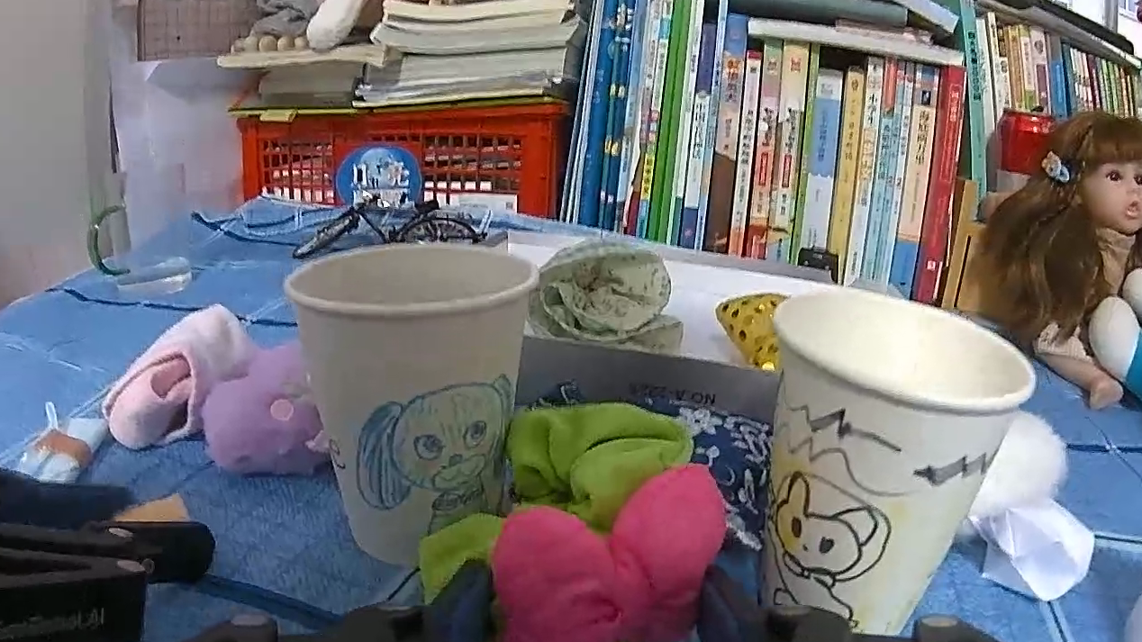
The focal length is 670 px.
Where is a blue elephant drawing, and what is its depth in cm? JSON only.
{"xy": [451, 442], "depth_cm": 18.9}
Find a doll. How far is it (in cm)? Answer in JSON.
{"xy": [1078, 239], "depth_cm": 41.6}
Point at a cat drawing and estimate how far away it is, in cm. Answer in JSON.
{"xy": [823, 538], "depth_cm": 17.0}
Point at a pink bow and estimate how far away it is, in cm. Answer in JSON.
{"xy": [606, 575], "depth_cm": 12.9}
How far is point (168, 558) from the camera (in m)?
0.166
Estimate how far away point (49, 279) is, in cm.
44.1
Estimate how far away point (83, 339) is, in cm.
35.5
